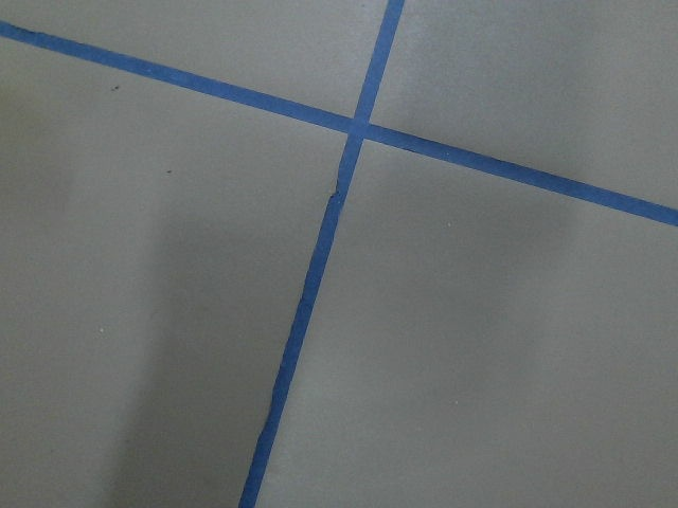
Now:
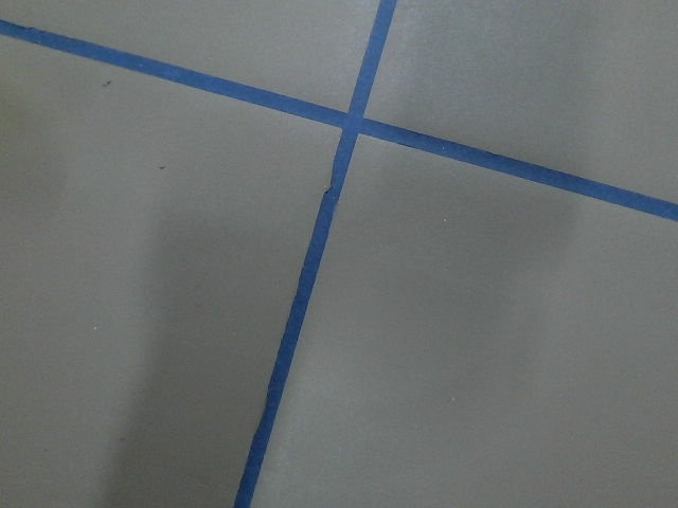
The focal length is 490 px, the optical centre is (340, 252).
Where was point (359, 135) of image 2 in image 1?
[365, 141]
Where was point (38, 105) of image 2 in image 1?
[47, 109]
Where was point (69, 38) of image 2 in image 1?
[78, 43]
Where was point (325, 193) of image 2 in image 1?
[331, 197]
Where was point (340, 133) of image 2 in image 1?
[346, 139]
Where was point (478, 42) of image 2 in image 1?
[482, 49]
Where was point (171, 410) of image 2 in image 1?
[176, 412]
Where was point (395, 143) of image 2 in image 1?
[400, 148]
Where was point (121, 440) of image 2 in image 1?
[126, 442]
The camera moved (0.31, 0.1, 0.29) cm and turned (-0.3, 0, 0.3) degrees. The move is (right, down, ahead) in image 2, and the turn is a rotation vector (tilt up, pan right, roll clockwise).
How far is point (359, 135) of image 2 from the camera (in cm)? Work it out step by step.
Match in image 1: (365, 141)
Lens distortion: small
Corrected for the turn = (365, 141) rotated by (0.3, 0, -0.3) degrees = (364, 138)
Shift in x = 364 − 359 = 5 px, too small to triangulate
Depth by eye ≈ 30.9 cm
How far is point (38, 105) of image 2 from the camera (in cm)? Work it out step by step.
Match in image 1: (47, 109)
Lens distortion: small
Corrected for the turn = (47, 109) rotated by (0.3, 0, -0.3) degrees = (46, 108)
Shift in x = 46 − 38 = 8 px, too small to triangulate
Depth by eye ≈ 31.7 cm
